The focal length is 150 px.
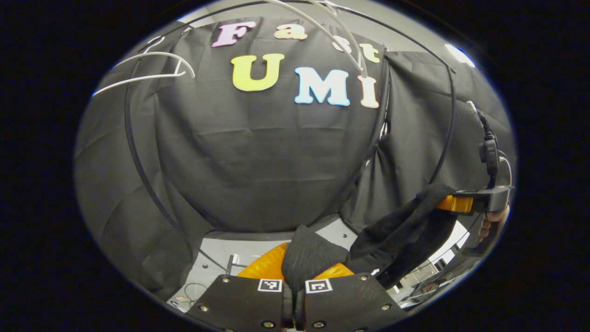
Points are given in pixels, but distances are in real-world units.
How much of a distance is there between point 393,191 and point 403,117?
0.38 m

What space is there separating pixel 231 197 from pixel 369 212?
628 mm

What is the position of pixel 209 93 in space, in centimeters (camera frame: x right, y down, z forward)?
(-28.7, -27.9, 38.5)

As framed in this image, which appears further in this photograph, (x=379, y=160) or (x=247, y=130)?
(x=379, y=160)

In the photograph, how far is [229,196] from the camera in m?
0.56

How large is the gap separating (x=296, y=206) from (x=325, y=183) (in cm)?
17.2

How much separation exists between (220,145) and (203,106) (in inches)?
6.83

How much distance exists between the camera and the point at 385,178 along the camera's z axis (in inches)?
23.25

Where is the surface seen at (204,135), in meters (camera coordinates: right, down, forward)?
(-0.310, -0.122, 0.435)

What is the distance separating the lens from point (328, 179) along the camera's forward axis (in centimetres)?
60.5

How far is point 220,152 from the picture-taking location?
47.3 cm

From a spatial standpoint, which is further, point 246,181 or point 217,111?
point 246,181

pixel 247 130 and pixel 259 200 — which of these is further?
pixel 259 200

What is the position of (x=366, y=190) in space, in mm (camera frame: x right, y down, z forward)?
(342, 129, 642)

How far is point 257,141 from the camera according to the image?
48.1 cm

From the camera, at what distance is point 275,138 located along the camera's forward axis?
1.601 ft

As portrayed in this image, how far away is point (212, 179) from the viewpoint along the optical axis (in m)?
0.51

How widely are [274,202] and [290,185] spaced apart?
0.12 meters

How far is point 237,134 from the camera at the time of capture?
457 mm

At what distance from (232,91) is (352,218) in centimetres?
78.8

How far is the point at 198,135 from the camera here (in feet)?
1.41
